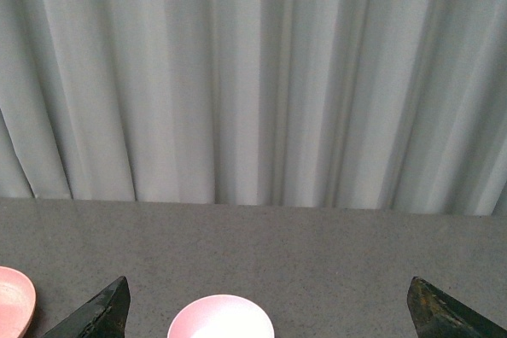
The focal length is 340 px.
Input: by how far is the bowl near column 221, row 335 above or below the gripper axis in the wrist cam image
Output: Jog 28.9 centimetres down.
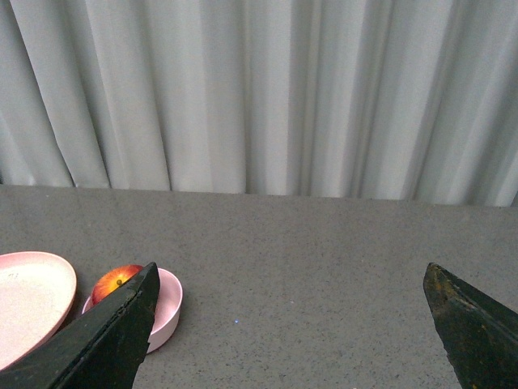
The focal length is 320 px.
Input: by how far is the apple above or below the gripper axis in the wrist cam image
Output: Jog 20.6 centimetres down.
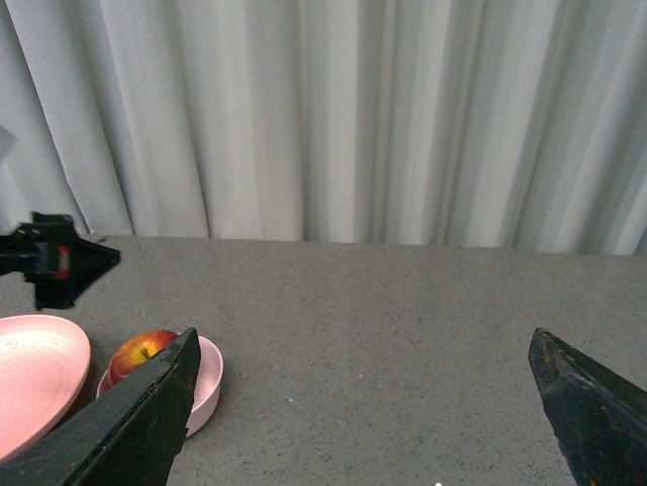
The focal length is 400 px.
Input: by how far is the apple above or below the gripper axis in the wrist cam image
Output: Jog 20.8 centimetres down.
